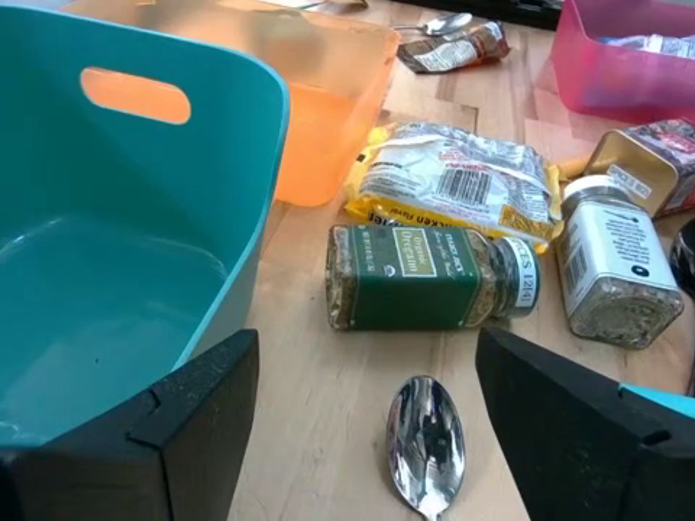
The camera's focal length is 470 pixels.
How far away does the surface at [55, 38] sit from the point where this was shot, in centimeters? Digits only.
21.7
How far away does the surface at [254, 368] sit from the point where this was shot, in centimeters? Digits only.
9.7
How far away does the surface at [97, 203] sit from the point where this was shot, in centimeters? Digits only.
27.5
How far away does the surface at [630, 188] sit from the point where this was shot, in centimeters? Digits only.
35.6
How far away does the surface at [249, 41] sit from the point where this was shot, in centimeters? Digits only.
43.5
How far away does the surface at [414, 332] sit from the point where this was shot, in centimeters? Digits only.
25.9
